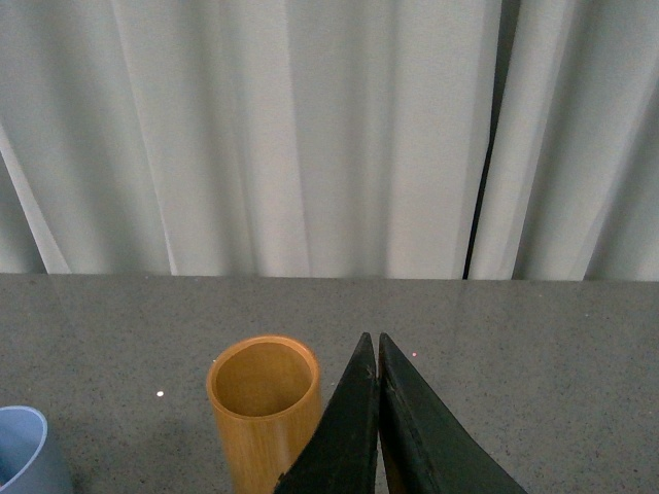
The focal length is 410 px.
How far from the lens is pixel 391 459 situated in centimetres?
7.4

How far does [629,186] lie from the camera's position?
1.906ft

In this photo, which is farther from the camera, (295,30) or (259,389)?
(295,30)

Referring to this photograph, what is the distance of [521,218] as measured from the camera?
0.581 metres

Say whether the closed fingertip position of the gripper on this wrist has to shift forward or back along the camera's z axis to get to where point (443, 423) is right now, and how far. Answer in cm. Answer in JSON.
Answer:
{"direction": "back", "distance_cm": 3.1}

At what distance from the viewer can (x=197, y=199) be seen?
1.894 ft

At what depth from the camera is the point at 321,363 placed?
0.479 m

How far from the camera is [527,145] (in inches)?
20.48

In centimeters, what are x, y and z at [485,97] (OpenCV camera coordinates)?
(19.1, -19.0, 50.0)

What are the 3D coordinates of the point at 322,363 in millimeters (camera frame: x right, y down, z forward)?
(-8, 131, 479)

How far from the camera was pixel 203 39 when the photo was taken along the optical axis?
49.1 cm

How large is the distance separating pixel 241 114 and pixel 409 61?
0.221m

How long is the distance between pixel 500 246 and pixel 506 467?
12.71 inches

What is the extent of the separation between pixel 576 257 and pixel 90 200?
721 millimetres

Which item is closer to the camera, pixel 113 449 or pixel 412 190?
pixel 113 449

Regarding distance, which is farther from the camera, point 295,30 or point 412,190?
point 412,190

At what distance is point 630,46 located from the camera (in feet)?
1.528

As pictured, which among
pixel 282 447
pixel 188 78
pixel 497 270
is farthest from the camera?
pixel 497 270

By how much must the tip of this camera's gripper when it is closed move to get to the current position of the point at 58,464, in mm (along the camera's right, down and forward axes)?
(-202, 129, 189)

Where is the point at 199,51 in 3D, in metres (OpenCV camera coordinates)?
(-0.158, -0.243, 0.493)

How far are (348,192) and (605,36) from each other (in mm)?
358

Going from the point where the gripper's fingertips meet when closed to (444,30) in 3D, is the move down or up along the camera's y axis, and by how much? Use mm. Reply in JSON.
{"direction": "up", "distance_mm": 270}

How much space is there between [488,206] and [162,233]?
0.481 metres

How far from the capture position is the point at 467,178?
0.546 metres

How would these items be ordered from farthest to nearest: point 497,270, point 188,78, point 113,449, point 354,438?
point 497,270
point 188,78
point 113,449
point 354,438

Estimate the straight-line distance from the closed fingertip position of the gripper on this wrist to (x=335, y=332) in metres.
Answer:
0.432

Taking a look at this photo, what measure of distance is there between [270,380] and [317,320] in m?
0.210
